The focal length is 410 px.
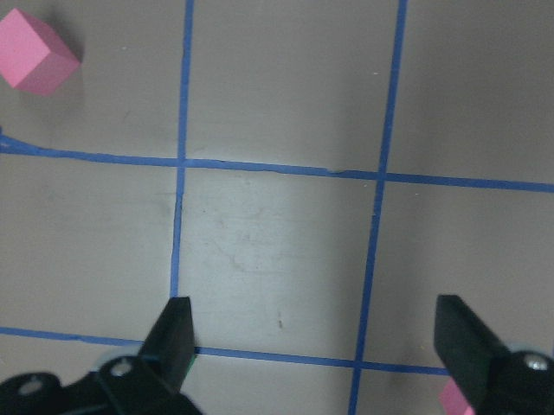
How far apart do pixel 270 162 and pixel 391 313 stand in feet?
0.796

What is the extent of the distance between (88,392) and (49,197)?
47.2 centimetres

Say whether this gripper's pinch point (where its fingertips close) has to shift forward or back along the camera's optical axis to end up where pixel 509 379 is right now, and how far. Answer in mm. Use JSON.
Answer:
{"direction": "back", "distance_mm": 66}

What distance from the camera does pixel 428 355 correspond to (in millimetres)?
516

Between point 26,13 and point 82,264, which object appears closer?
point 26,13

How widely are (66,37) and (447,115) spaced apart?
45.5 cm

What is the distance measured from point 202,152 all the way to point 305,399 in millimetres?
342

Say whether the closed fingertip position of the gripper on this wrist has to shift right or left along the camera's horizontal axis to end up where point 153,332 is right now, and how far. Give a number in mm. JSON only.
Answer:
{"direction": "left", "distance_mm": 49}

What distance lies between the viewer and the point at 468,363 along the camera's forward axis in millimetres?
117

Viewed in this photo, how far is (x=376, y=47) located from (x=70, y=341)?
1.734ft

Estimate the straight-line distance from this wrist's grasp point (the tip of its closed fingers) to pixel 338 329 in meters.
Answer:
0.378

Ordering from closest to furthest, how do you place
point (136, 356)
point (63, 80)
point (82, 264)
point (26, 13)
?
point (136, 356)
point (26, 13)
point (63, 80)
point (82, 264)

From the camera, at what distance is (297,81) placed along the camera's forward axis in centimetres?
47.3

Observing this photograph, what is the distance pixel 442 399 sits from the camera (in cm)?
49.7

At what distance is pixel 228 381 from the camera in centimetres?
52.6

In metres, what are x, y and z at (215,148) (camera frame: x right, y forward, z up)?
(-0.082, 0.485, 0.069)

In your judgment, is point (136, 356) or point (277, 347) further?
point (277, 347)

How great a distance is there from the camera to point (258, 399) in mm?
529

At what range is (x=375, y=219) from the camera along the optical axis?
0.493 meters

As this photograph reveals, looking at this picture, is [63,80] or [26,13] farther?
[63,80]

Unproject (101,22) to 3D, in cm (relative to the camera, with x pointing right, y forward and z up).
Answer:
(-21.1, 46.7, 21.3)

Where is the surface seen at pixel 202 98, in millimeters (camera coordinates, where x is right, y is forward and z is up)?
(-97, 478, 126)

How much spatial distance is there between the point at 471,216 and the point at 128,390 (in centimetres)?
48.0

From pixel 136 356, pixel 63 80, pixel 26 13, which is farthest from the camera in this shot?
pixel 63 80

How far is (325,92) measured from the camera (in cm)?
47.4

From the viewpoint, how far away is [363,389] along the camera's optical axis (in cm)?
52.4

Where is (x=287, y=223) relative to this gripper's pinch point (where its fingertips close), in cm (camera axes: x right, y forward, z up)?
(-0.7, 33.7, 1.7)
